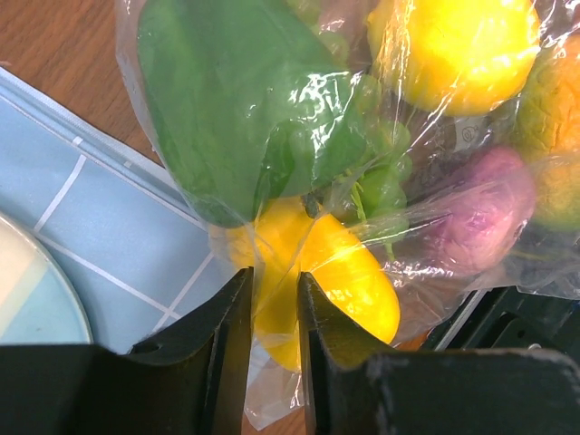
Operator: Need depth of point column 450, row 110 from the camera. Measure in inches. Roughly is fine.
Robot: 7 inches
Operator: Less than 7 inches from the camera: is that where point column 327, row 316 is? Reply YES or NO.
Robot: YES
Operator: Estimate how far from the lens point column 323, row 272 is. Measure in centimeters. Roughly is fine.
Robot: 15 centimeters
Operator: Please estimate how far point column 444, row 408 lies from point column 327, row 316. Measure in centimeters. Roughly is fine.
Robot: 6 centimeters
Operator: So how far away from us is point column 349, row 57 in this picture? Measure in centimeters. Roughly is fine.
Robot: 18 centimeters
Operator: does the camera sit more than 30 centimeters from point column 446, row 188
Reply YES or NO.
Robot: NO
